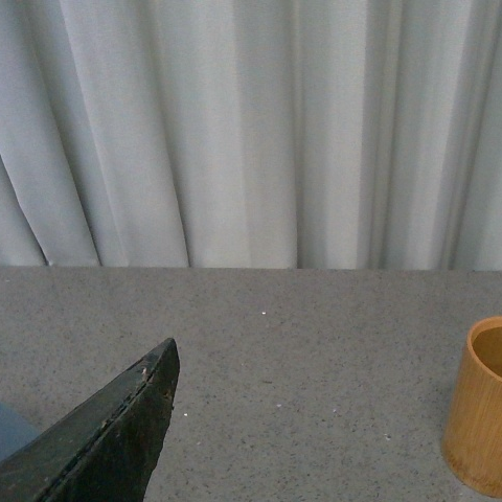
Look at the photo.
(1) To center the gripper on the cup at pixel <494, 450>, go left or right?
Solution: right
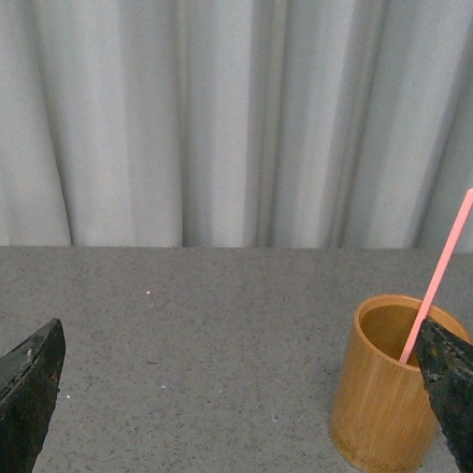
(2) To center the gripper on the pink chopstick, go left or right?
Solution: right
